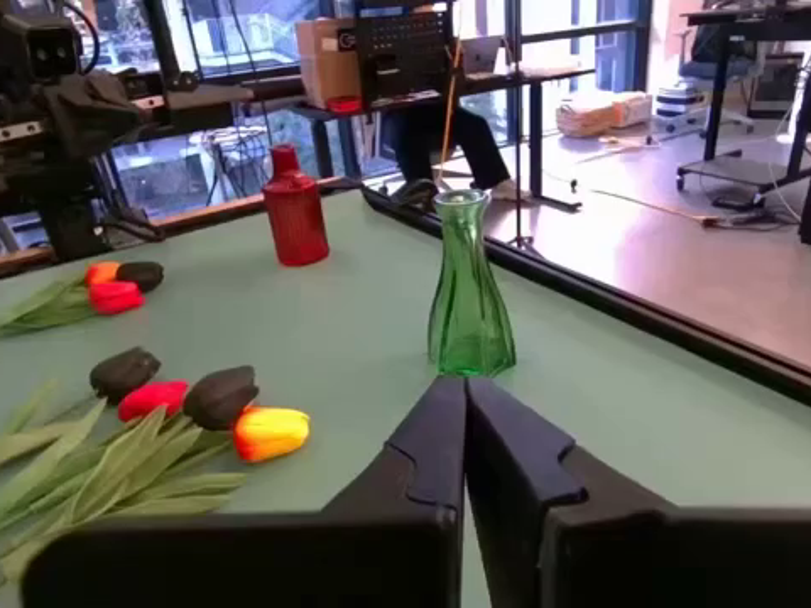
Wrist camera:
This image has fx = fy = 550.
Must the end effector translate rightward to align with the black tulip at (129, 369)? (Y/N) N
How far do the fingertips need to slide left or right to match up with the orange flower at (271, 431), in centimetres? Left: 10.0 cm
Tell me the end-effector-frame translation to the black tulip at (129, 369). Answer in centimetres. Left: 22.4 cm, down: 12.9 cm and forward: 26.0 cm
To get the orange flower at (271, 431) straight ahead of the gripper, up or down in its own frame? Down
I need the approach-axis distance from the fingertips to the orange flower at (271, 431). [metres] About 0.182 m
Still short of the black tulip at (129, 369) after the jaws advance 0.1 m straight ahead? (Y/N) Y
